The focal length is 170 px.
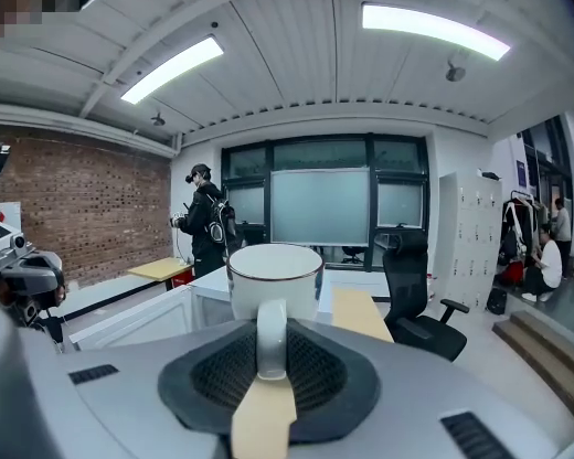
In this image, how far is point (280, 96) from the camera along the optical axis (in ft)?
6.79

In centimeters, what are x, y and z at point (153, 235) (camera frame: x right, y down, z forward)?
(-255.1, 11.1, 267.6)

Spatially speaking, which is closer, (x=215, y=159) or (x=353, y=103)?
(x=353, y=103)

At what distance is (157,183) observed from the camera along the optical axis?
8.848 feet

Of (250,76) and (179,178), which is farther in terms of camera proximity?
(179,178)

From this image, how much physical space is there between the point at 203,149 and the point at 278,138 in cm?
146.4

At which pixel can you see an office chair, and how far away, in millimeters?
(416,288), 1109 millimeters

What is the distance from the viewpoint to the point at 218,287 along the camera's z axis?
19.65 inches

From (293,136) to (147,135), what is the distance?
9.361ft

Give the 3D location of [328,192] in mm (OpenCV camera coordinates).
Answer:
(708, -630, 2792)

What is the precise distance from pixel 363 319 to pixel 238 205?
2.83 m

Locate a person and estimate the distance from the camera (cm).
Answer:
[201,230], 138.0 cm

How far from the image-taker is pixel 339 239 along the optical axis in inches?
110.95

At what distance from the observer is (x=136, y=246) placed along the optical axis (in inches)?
91.08

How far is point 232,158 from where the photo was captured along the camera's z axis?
3116 mm

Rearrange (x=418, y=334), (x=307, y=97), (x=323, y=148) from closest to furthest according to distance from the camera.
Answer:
(x=418, y=334) → (x=307, y=97) → (x=323, y=148)

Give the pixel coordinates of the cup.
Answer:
[275, 276]

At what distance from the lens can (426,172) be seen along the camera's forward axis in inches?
93.68

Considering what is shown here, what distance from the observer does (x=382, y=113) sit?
2.12 meters

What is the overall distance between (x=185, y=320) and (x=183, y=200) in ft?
10.49
